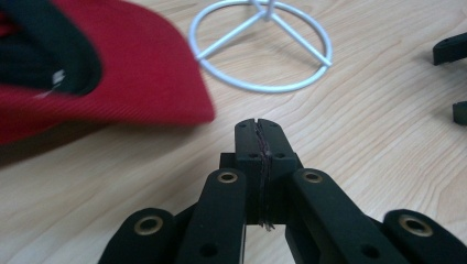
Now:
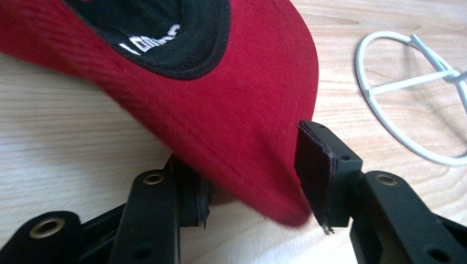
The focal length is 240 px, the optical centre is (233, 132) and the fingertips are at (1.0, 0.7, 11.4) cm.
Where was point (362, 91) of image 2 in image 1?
[196, 60]
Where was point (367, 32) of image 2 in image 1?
[204, 9]
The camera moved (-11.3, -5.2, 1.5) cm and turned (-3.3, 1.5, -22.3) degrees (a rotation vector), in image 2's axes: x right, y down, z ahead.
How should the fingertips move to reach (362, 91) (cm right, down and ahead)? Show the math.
Same point in image 1: (196, 60)
Lens distortion: small
With the camera's turn undone = (196, 60) rotated by (3.3, -1.5, 22.3) degrees = (222, 35)
Parallax in x = 222 − 362 = -140 px
Pixels from centre = 222 − 233 = -11 px
Depth = (focal length × move right − pixels from centre × move ahead) ÷ parallax = (240 × (-11.3) − (-11) × 1.5) ÷ (-140) = (-2712 − (-16.5)) ÷ (-140) = -2695.5 ÷ (-140) = 19.3 cm
Right of the camera = (x − centre x) × depth ÷ focal length = (362 − 233) × 19.3 ÷ 240 = 10.4 cm
Down from the camera = (y − centre y) × depth ÷ focal length = (91 − 132) × 19.3 ÷ 240 = -3.3 cm
Offset = (right, down, depth) − fingertips = (10.4, -3.3, 19.3) − (1.0, 0.7, 11.4) = (9.4, -4.0, 7.9) cm
Between the fingers? no
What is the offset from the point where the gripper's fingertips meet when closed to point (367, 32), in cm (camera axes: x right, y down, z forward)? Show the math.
Same point in image 1: (204, 9)
Lens distortion: small
With the camera's turn undone = (204, 9) rotated by (3.3, -1.5, 22.3) degrees = (250, -12)
Parallax in x = 250 − 367 = -117 px
Pixels from centre = 250 − 233 = 17 px
Depth = (focal length × move right − pixels from centre × move ahead) ÷ parallax = (240 × (-11.3) − 17 × 1.5) ÷ (-117) = (-2712 − 25.5) ÷ (-117) = -2737.5 ÷ (-117) = 23.4 cm
Right of the camera ≈ 13.2 cm
Down from the camera ≈ -9.9 cm
Offset = (right, down, depth) − fingertips = (13.2, -9.9, 23.4) − (1.0, 0.7, 11.4) = (12.2, -10.6, 12.0) cm
Between the fingers? no
